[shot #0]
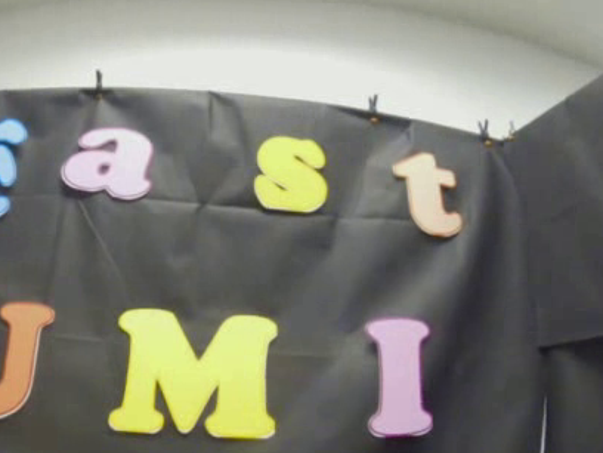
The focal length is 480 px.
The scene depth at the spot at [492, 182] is 141 cm.
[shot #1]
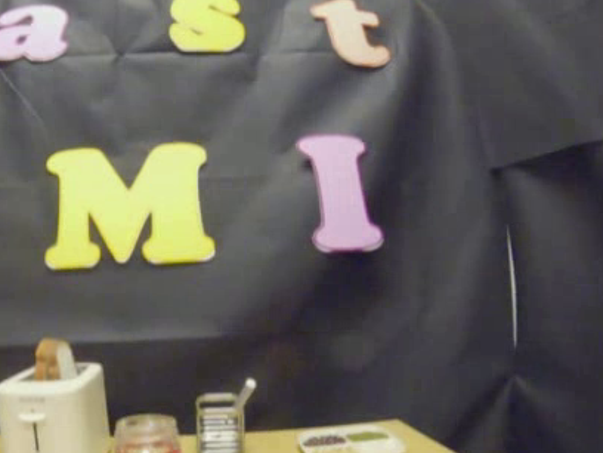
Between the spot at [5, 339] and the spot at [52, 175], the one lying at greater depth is the spot at [52, 175].
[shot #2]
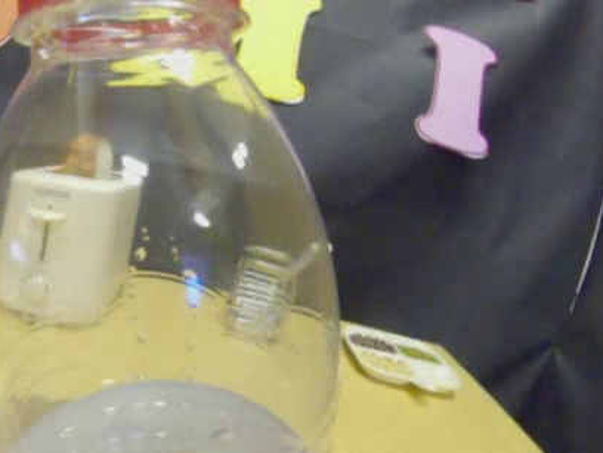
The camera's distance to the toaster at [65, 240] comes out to 6 cm.
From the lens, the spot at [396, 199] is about 85 cm away.
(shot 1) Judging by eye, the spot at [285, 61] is 117 cm from the camera.
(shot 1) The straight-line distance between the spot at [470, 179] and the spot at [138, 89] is 81 cm.
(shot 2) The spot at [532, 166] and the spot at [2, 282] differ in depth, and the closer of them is the spot at [2, 282].
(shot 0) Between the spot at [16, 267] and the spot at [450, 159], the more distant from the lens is the spot at [450, 159].
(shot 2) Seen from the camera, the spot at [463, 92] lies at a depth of 86 cm.
